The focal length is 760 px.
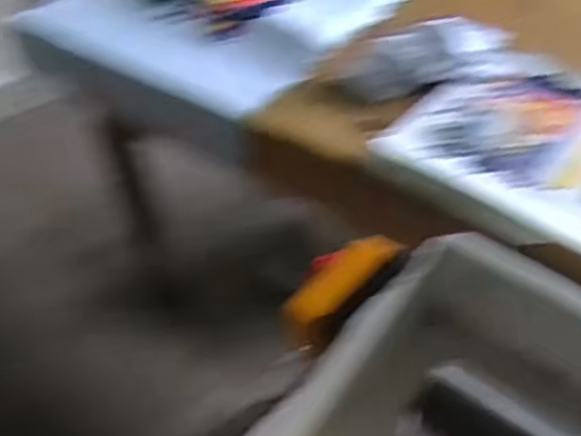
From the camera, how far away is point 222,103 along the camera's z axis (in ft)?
3.872

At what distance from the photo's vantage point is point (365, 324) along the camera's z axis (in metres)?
0.659

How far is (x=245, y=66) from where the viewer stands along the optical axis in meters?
1.234

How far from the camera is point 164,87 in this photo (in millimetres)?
1217

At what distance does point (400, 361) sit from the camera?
0.714 metres

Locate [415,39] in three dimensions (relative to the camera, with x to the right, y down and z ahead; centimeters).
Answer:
(19.3, -27.8, 116.9)

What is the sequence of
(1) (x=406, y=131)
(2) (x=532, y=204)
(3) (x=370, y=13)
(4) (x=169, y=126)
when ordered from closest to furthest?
(2) (x=532, y=204)
(1) (x=406, y=131)
(3) (x=370, y=13)
(4) (x=169, y=126)

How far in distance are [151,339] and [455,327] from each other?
1.372 metres

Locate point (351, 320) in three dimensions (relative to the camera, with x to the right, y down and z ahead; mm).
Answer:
(53, 89, 663)

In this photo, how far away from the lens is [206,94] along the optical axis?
3.922 ft

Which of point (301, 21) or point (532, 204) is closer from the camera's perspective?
point (532, 204)

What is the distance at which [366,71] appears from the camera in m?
1.187

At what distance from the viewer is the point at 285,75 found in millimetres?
1210

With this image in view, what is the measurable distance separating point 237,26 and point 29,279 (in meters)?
1.190

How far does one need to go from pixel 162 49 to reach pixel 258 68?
164 millimetres

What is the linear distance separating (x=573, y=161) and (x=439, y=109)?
0.689 ft

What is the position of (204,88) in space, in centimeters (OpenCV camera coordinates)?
(-12.8, -19.9, 120.4)

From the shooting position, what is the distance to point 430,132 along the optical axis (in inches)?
40.91

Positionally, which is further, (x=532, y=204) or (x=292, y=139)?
(x=292, y=139)

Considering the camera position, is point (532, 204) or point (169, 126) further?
point (169, 126)

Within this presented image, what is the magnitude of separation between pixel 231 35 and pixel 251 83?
0.134m

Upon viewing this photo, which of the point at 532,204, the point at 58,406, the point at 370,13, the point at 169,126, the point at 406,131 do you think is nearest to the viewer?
the point at 532,204

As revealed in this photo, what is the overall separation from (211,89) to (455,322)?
2.016ft
